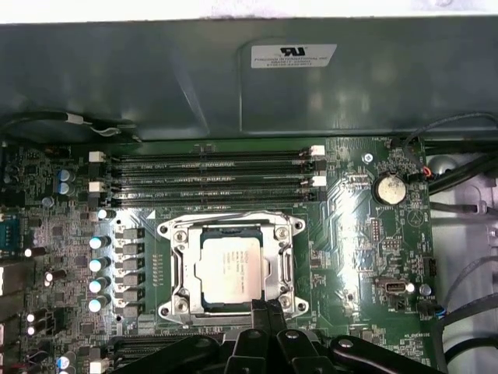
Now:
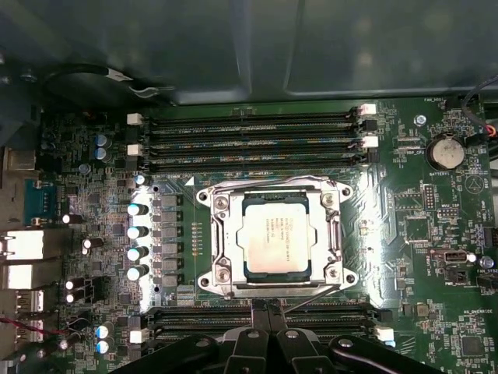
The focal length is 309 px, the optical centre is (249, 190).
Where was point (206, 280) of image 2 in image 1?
[166, 310]
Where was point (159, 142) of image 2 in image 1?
[122, 177]
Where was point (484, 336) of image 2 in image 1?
[422, 358]
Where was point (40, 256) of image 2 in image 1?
[1, 293]
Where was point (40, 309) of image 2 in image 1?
[1, 343]
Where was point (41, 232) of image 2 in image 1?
[2, 269]
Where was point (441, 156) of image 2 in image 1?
[385, 192]
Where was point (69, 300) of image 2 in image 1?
[30, 332]
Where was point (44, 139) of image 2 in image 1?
[7, 173]
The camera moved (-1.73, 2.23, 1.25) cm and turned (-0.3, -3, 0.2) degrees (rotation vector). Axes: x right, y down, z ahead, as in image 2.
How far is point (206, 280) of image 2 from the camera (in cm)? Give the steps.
Match in image 1: (166, 310)
Lens distortion: small
Corrected for the turn = (166, 310) rotated by (0.3, 3, -0.2) degrees = (184, 307)
Parallax in y = 307 − 280 = 27 px
Pixels from centre = 307 − 190 = 117 px
Depth = (focal length × move down − pixels from centre × move ahead) / parallax = (309 × 2.23 − 117 × 1.25) / 27 = (689.07 − 146.25) / 27 = 542.82 / 27 = 20.1 cm
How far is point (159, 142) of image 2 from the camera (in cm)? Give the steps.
Match in image 1: (122, 177)
Lens distortion: small
Corrected for the turn = (122, 177) rotated by (0.3, 3, -0.2) degrees = (140, 176)
Parallax in y = 176 − 142 = 34 px
Pixels from centre = 176 − 190 = -14 px
Depth = (focal length × move down − pixels from centre × move ahead) / parallax = (309 × 2.23 − (-14) × 1.25) / 34 = (689.07 − (-17.5)) / 34 = 706.57 / 34 = 20.8 cm
